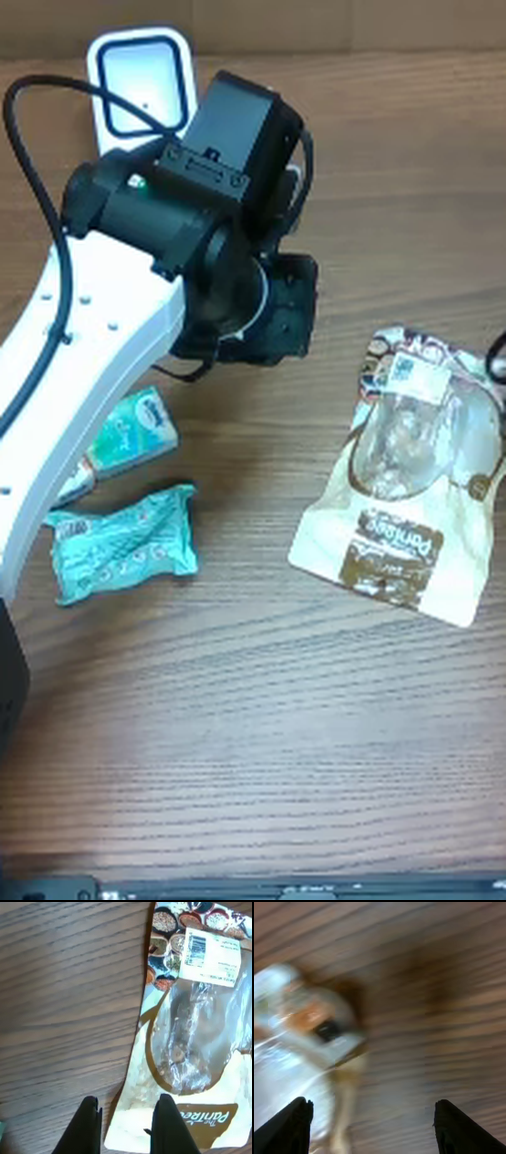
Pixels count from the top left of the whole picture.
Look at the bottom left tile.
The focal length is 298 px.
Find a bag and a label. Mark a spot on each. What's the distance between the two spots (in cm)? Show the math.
Bag: at (210, 1026), depth: about 26.2 cm
Label: at (210, 955), depth: about 24.6 cm
Difference across the image: about 6.0 cm
Depth difference = 26.2 - 24.6 = 1.6 cm
Straight-line distance = sqrt(difference across the image^2 + depth difference^2) = sqrt(6.0^2 + 1.6^2) = 6.2 cm
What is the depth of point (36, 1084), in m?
0.245
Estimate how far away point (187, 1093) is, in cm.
27.1
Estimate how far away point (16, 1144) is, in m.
0.250
